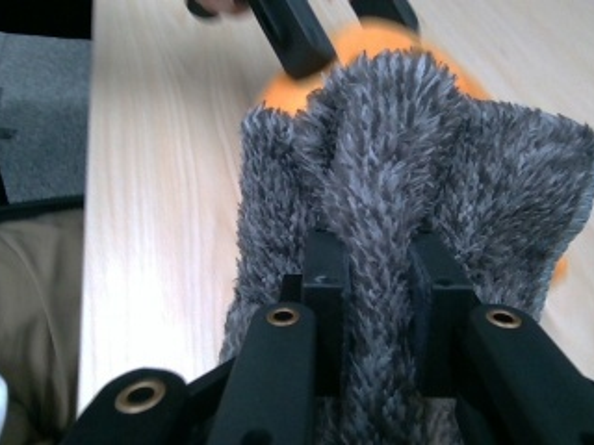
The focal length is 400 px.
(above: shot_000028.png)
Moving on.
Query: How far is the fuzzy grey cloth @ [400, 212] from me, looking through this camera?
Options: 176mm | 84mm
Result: 84mm
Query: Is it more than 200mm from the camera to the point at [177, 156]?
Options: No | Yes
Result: Yes
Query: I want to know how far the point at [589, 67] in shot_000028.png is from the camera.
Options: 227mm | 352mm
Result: 352mm
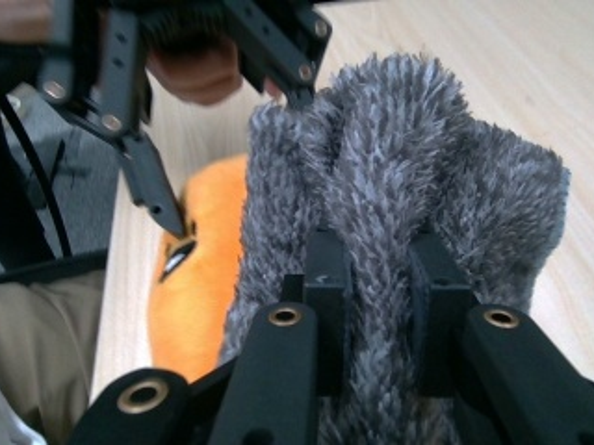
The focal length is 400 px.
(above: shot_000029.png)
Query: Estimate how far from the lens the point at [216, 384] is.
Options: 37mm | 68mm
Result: 68mm
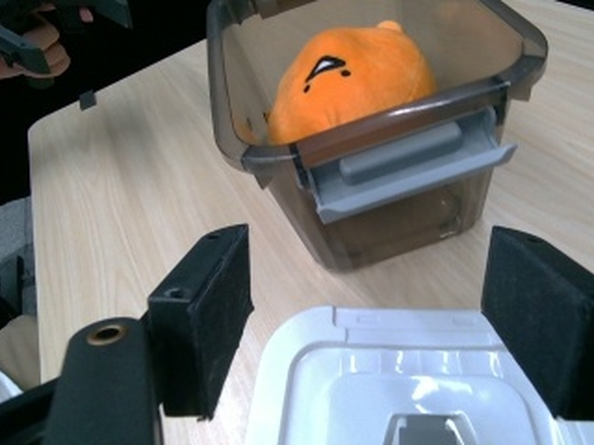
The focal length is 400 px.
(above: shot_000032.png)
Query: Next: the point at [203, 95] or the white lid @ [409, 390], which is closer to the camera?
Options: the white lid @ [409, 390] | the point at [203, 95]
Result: the white lid @ [409, 390]
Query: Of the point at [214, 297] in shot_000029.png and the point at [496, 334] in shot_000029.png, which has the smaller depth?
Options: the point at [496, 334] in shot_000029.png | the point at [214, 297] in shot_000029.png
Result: the point at [496, 334] in shot_000029.png
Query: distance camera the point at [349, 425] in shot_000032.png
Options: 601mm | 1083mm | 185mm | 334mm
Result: 185mm
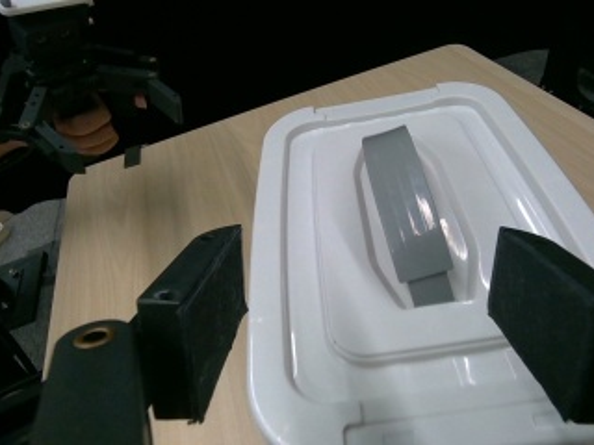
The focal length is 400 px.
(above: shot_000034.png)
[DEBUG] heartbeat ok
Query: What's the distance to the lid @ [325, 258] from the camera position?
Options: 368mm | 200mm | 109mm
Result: 200mm
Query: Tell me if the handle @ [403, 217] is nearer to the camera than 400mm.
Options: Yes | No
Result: Yes
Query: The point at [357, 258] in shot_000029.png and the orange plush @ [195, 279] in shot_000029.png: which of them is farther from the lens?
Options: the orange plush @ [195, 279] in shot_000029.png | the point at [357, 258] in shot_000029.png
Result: the orange plush @ [195, 279] in shot_000029.png
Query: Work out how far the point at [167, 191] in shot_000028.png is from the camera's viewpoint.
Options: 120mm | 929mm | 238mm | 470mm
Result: 238mm
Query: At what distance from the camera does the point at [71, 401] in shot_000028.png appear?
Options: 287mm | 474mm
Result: 287mm
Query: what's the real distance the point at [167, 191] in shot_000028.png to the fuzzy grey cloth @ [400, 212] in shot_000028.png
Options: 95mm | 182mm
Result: 182mm
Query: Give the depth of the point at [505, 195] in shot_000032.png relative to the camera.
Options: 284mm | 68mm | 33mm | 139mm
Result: 284mm
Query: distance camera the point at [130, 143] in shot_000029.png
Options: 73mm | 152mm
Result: 152mm
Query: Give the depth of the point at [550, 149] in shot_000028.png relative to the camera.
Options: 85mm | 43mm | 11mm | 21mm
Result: 85mm
